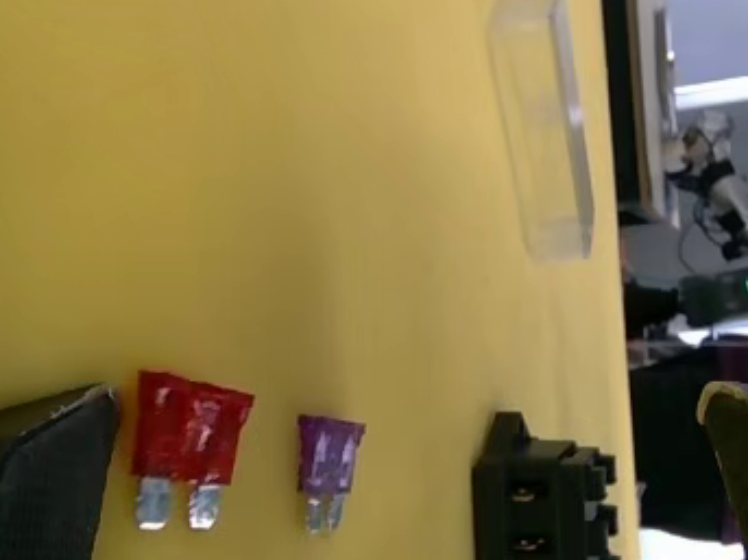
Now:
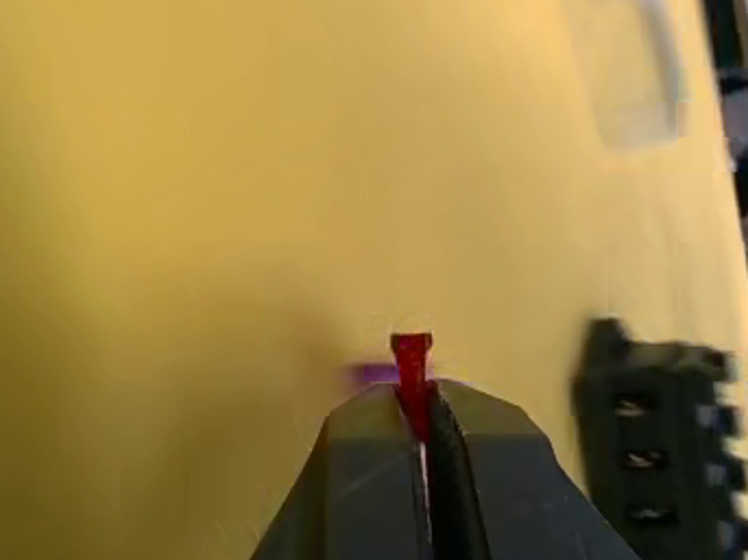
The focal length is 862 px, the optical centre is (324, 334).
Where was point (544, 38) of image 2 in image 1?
[484, 147]
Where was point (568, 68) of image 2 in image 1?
[500, 176]
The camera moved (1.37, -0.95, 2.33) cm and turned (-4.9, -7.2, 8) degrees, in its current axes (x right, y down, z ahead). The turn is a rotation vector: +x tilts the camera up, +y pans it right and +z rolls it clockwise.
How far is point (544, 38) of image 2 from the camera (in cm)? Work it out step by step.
Same point in image 1: (484, 147)
Lens distortion: small
Without the rotation = (484, 147) rotated by (4.9, 7.2, -8) degrees = (570, 32)
Disparity in x = 570 - 544 = 26 px
Pixels from centre = 570 - 324 = 246 px
Depth = (focal length · move right - pixels from centre · move ahead) / disparity = (862 · 1.37 - 246 · 2.33) / 26 = (1180.94 - 573.18) / 26 = 607.76 / 26 = 23.4 cm
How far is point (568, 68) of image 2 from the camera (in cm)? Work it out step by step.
Same point in image 1: (500, 176)
Lens distortion: small
Without the rotation = (500, 176) rotated by (4.9, 7.2, -8) degrees = (590, 60)
Disparity in x = 590 - 568 = 22 px
Pixels from centre = 590 - 324 = 266 px
Depth = (focal length · move right - pixels from centre · move ahead) / disparity = (862 · 1.37 - 266 · 2.33) / 22 = (1180.94 - 619.78) / 22 = 561.16 / 22 = 25.5 cm
